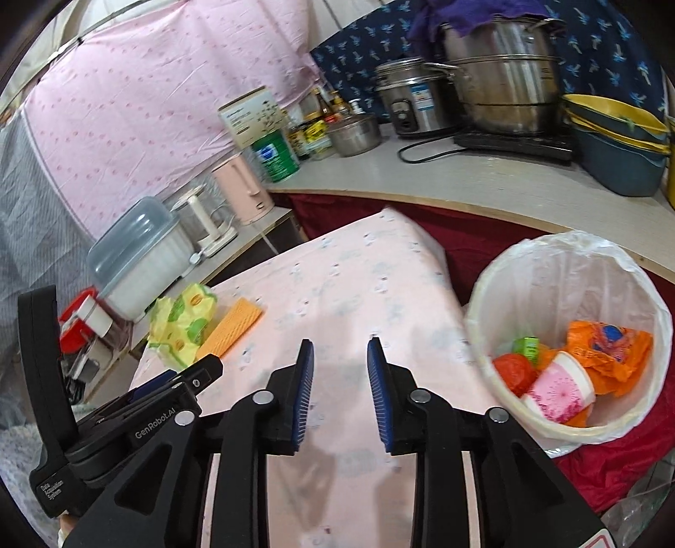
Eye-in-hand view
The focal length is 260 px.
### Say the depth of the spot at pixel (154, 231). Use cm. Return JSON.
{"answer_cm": 70.9}

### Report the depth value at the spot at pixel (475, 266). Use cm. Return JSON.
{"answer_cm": 55.8}

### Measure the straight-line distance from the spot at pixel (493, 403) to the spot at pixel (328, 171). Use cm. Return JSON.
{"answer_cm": 75.1}

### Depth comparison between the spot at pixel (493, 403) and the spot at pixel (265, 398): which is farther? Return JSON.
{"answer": "spot at pixel (493, 403)"}

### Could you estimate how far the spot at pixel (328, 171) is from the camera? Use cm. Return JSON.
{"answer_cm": 75.7}

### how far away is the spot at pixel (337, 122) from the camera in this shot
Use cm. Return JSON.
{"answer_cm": 75.8}

